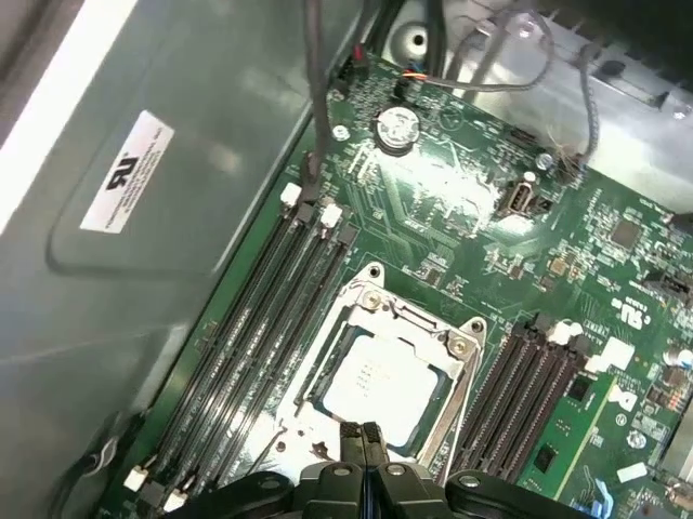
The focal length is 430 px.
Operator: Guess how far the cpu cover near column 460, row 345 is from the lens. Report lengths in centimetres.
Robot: 19.9 cm
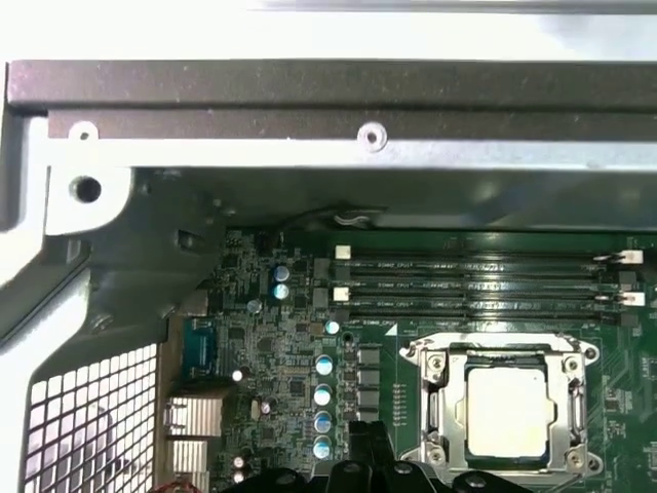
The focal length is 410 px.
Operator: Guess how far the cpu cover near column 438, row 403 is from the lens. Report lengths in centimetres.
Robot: 20.3 cm
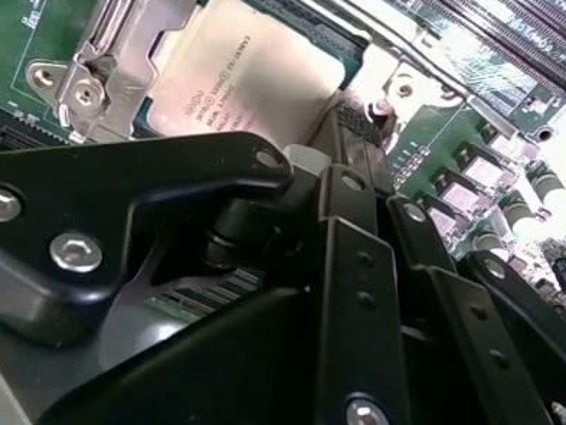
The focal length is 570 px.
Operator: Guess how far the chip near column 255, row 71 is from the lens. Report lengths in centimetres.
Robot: 14.1 cm
